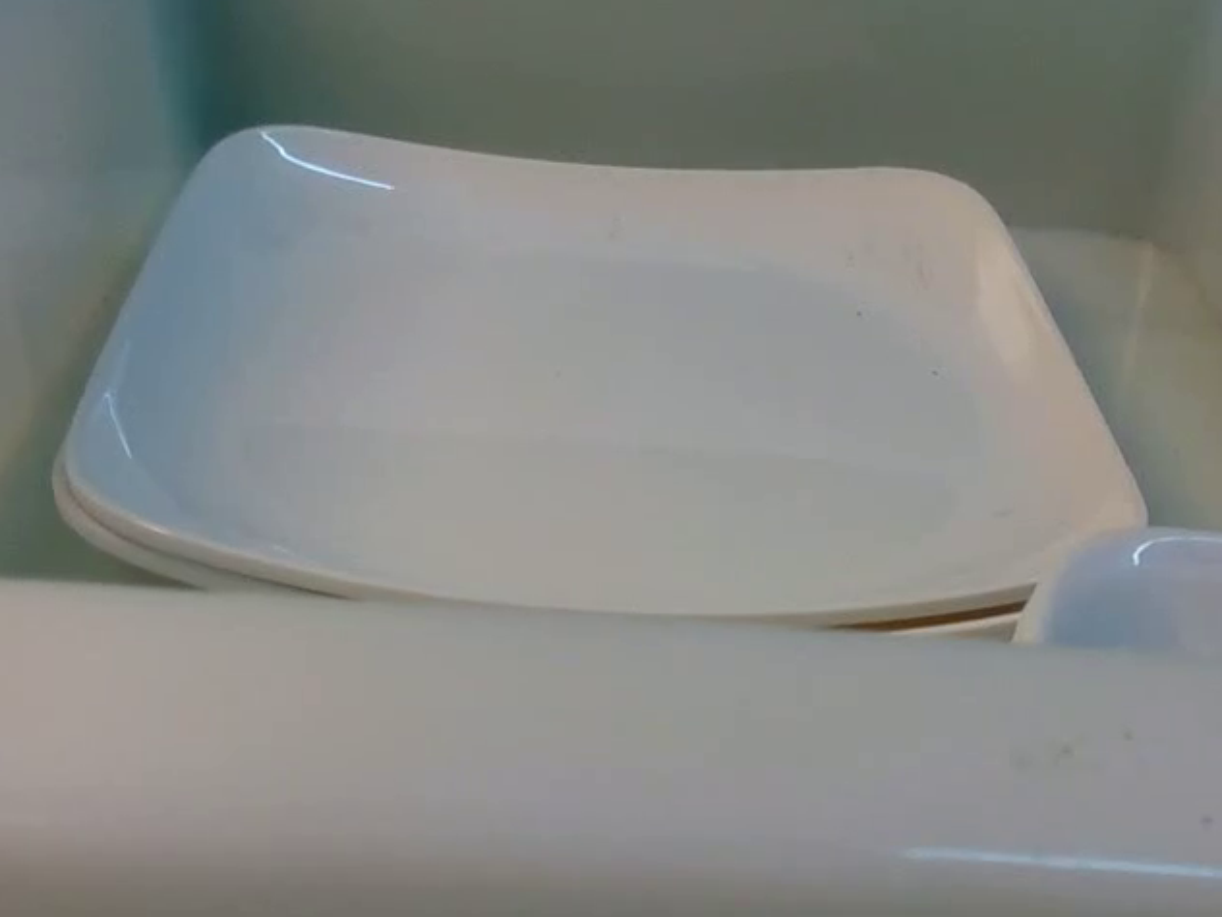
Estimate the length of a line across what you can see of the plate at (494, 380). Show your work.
True size ≈ 22.5 cm
Edge pixels: (107, 347), (1098, 415)
Apparent size = sqrt((1098 - 107)^2 + (415 - 347)^2) = 993 px
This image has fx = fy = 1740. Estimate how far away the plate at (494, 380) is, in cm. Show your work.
Distance from the camera = focal length * true size / apparent size = 1740 * 22.5 / 993 = 39.4 cm
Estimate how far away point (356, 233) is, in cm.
46.4
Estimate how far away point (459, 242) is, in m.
0.47
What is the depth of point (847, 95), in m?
0.55
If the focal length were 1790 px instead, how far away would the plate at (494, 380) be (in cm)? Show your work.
Distance from the camera = focal length * true size / apparent size = 1790 * 22.5 / 993 = 40.6 cm
